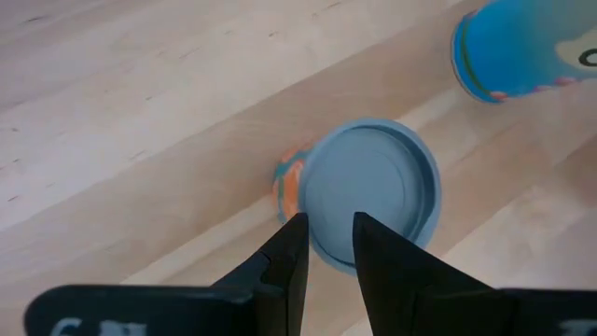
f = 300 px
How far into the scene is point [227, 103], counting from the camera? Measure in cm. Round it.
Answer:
16 cm
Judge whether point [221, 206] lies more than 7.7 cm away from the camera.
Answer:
Yes
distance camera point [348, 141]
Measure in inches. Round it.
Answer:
5 in
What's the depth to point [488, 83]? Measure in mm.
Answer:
188 mm
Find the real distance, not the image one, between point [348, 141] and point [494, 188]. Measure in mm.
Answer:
147 mm
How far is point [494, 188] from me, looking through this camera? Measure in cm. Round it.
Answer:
21 cm
